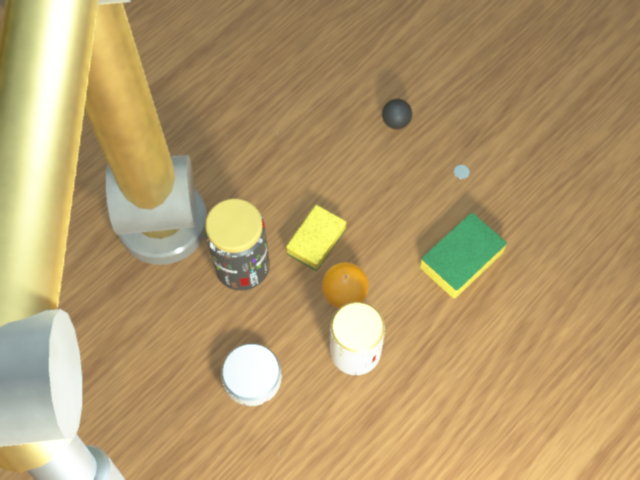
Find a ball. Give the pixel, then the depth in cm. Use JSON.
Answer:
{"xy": [397, 114], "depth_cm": 146.2}

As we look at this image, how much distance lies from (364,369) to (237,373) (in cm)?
18.1

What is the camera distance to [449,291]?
53.89 inches

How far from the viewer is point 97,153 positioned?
148.7cm

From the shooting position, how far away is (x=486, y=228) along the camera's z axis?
1387 millimetres

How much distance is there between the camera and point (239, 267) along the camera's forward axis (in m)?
1.298

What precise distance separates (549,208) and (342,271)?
0.360m

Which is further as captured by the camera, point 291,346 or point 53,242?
point 291,346

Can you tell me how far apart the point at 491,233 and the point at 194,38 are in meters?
0.619

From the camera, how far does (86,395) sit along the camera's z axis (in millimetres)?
1316

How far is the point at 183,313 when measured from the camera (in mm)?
1369

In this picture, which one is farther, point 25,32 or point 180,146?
point 180,146

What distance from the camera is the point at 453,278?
1353 millimetres

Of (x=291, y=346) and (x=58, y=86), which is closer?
(x=58, y=86)

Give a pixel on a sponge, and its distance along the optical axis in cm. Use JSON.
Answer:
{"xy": [316, 237], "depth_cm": 138.9}

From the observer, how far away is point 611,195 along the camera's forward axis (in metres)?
1.450

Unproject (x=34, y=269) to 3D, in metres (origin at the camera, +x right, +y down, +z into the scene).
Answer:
(-0.232, 0.024, 0.743)

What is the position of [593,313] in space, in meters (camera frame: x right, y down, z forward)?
(0.409, 0.110, 1.366)

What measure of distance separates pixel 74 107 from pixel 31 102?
40mm
